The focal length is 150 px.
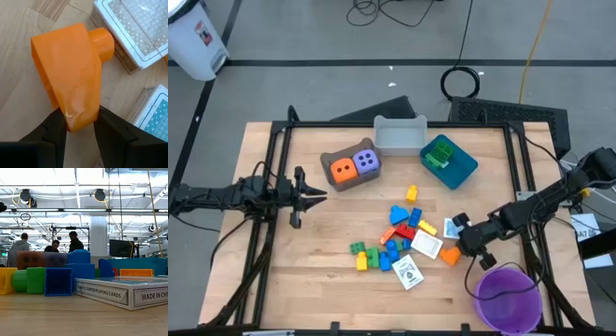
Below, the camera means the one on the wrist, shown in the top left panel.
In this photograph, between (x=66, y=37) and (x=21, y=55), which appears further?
(x=21, y=55)

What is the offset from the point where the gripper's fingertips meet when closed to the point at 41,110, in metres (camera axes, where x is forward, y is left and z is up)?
(0.012, 0.032, -0.003)

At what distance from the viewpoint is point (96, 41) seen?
10.7cm

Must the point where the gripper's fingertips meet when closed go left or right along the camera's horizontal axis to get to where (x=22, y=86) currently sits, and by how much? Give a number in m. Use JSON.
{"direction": "left", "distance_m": 0.048}

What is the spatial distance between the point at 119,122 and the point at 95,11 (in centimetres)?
9.7

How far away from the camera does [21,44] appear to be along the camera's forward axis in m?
0.13

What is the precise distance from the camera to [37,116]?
0.394ft

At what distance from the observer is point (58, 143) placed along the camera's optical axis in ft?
0.20

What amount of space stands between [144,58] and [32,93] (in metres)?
0.09

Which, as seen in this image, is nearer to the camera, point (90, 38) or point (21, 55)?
point (90, 38)

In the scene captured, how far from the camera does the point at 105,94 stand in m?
0.13

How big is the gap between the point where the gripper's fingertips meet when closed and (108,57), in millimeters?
45

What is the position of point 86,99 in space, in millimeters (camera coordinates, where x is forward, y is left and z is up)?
(94, -1, -10)

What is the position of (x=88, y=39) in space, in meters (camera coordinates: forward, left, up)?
(0.101, -0.003, 0.029)

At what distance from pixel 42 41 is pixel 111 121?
6.4 cm

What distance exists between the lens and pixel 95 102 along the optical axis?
9.6cm

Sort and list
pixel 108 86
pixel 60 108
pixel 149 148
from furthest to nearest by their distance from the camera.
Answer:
pixel 108 86 → pixel 60 108 → pixel 149 148

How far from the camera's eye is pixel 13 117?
0.383 feet

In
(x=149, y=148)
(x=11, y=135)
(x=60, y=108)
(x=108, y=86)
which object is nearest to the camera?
(x=149, y=148)

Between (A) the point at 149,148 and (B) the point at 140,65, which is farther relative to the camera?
(B) the point at 140,65

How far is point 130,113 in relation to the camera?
131mm

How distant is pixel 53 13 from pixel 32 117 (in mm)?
97

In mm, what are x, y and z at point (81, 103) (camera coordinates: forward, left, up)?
(93, 2, -12)

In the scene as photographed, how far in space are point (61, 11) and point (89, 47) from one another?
2.56 inches

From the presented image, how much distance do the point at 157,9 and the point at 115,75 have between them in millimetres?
63

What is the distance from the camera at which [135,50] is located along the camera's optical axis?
12.2 centimetres

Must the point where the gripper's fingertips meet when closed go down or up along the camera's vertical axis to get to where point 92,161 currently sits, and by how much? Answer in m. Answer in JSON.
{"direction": "down", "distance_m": 0.043}
